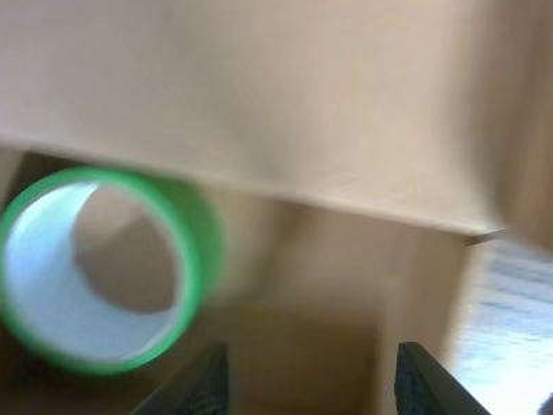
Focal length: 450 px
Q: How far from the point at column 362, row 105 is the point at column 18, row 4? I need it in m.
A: Approx. 0.101 m.
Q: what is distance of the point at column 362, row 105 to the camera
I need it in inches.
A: Approx. 4.9 in.
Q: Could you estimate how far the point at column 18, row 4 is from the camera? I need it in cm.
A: Approx. 13.1 cm.
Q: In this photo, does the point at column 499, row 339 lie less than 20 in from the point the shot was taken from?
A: Yes.
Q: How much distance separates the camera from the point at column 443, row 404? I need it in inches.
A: Approx. 2.5 in.
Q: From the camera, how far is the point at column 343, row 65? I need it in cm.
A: Approx. 12.3 cm.
